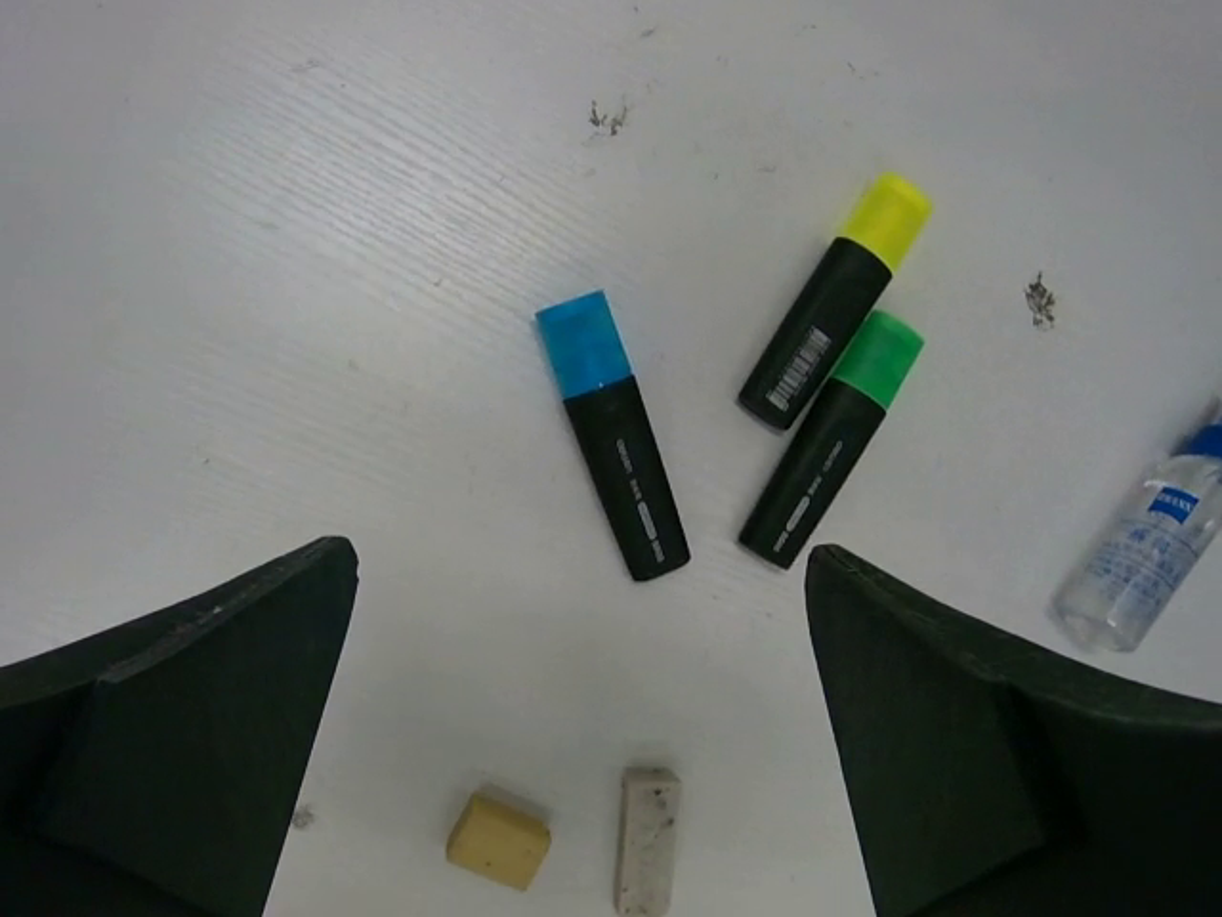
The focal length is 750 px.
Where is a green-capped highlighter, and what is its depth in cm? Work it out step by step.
Position in the image: (850, 405)
Edge pixels: (760, 557), (901, 322)
Size in the image = √((901 - 760)² + (557 - 322)²) = 274 px
Physical size ≈ 10.4 cm
Distance = focal length × physical size / size in the image = 750 × 10.4 / 274 = 28.5 cm
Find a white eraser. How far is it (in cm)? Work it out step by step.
Position in the image: (652, 788)
Edge pixels: (618, 840), (674, 844)
Size in the image = √((674 - 618)² + (844 - 840)²) = 56 px
Physical size ≈ 2.1 cm
Distance = focal length × physical size / size in the image = 750 × 2.1 / 56 = 28.1 cm
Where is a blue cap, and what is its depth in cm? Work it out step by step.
Position in the image: (579, 333)
Edge pixels: (568, 302), (599, 389)
Size in the image = √((599 - 568)² + (389 - 302)²) = 92 px
Physical size ≈ 3.1 cm
Distance = focal length × physical size / size in the image = 750 × 3.1 / 92 = 25.3 cm
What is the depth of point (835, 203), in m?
0.292
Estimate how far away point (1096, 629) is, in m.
0.310
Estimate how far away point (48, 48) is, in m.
0.233
